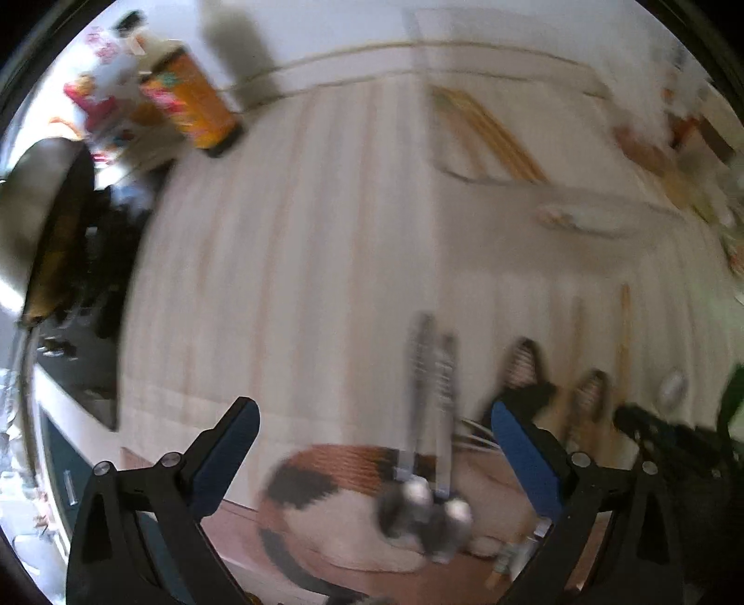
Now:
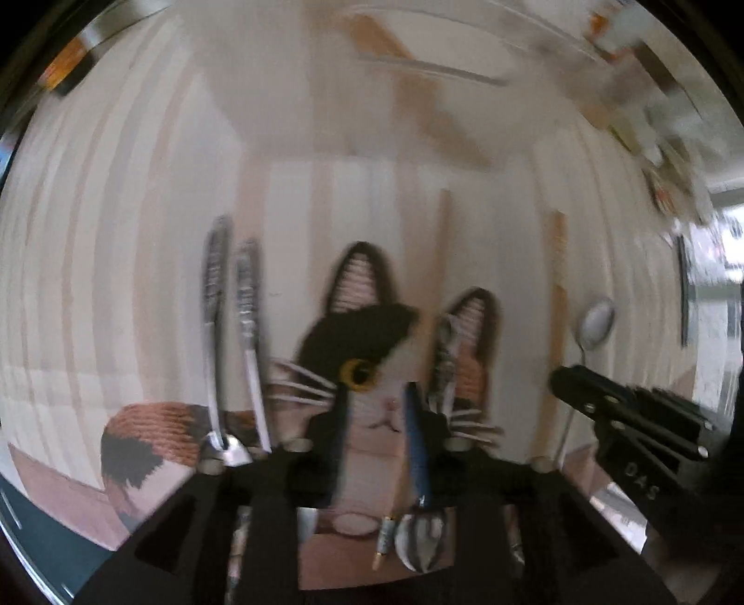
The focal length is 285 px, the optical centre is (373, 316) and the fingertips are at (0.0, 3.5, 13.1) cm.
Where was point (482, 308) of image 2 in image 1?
[599, 384]
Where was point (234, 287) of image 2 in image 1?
[434, 364]
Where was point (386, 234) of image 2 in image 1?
[540, 332]
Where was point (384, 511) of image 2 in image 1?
[509, 535]
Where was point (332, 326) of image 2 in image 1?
[506, 398]
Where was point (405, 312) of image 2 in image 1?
[552, 388]
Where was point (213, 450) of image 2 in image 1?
[394, 483]
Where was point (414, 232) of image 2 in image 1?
[558, 331]
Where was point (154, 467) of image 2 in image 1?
[324, 494]
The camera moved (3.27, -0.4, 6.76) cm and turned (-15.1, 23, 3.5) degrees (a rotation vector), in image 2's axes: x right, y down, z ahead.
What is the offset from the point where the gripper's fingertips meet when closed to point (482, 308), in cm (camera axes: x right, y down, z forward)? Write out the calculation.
Same point in image 1: (599, 384)
Lens distortion: too large to triangulate
Depth ≈ 14.8 cm
Right of the camera ≈ 5.9 cm
Down from the camera ≈ -0.5 cm
Offset = (right, down, depth) - fingertips = (5.9, -0.5, 14.8) - (0.0, 3.5, 13.1) = (5.9, -4.0, 1.7) cm
Would the fingertips close on that exact spot? no
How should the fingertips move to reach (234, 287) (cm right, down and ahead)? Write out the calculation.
Same point in image 1: (434, 364)
Lens distortion: too large to triangulate
Depth ≈ 12.5 cm
Right of the camera ≈ -6.7 cm
Down from the camera ≈ -1.4 cm
Offset = (right, down, depth) - fingertips = (-6.7, -1.4, 12.5) - (0.0, 3.5, 13.1) = (-6.7, -4.9, -0.6) cm
Would the fingertips close on that exact spot? no
